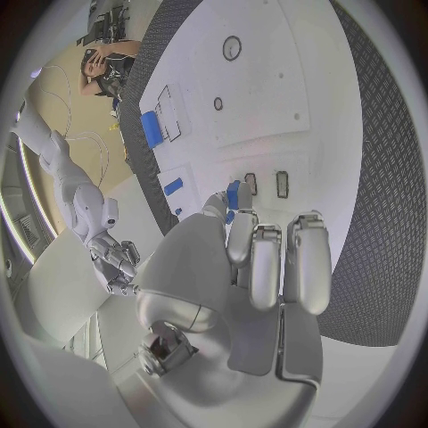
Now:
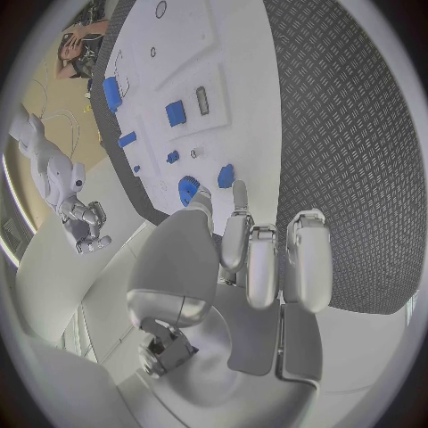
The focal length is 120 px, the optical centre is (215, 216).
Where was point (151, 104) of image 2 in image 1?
[207, 159]
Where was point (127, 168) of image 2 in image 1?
[162, 203]
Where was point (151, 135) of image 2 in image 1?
[202, 188]
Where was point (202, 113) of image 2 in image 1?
[279, 197]
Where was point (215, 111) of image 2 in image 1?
[293, 200]
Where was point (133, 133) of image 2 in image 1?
[179, 179]
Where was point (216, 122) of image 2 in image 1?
[291, 209]
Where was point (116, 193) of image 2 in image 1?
[141, 211]
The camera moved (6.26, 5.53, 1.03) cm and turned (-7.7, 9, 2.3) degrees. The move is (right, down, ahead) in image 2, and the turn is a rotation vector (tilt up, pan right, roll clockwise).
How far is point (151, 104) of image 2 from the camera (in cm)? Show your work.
In image 1: (207, 159)
Lens distortion: too large to triangulate
Depth by eye: about 14.5 cm
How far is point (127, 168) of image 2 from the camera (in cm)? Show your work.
In image 1: (162, 203)
Lens distortion: too large to triangulate
Depth by eye: about 38.2 cm
